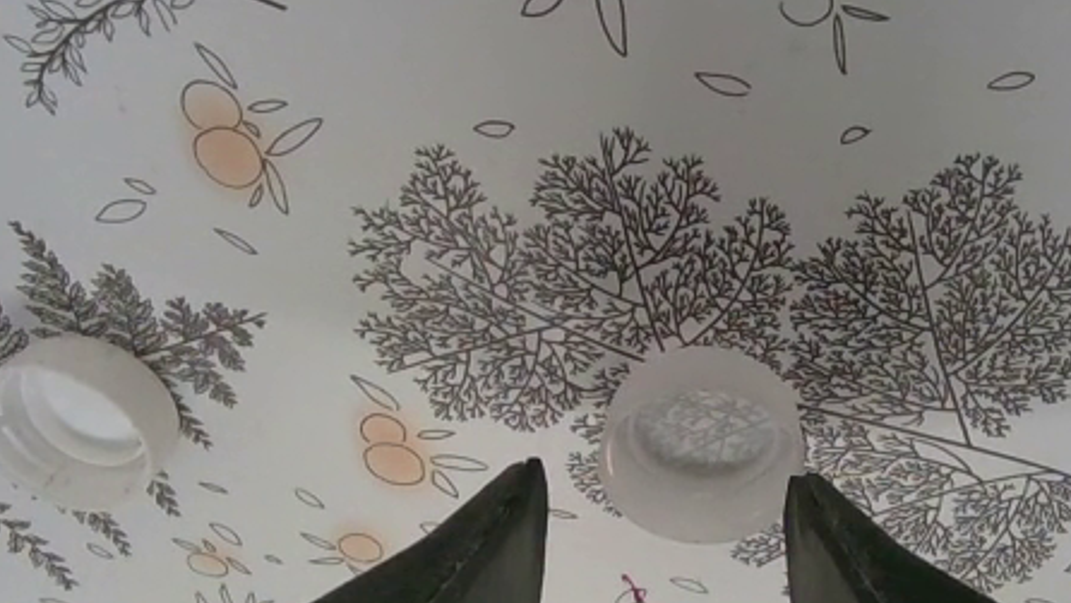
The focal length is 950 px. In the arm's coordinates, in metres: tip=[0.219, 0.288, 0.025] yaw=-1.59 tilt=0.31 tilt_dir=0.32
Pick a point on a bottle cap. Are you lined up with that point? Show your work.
Bottle cap: at (704, 440)
Going straight down, the gripper lands at: (673, 431)
Offset right in the picture ≈ 0.005 m
Offset up in the picture ≈ -0.002 m
Picture right, in the arm's axes = (cos(yaw), sin(yaw)) = (cos(-1.59), sin(-1.59)) = (-0.019, -1.000)
Picture up, in the arm's axes = (-sin(yaw), cos(yaw)) = (1.000, -0.019)
Move = offset right × picture right + offset up × picture up = 0.005 × (-0.019, -1.000) + (-0.002) × (1.000, -0.019) = (-0.002, -0.005) m
Goal = tip + move = (0.219, 0.288) + (-0.002, -0.005) = (0.217, 0.283) m
Distance to move = √((-0.002)² + (-0.005)²) = 0.005 m
Lined up (within 0.02 m)? 0.005 < 0.02, so yes
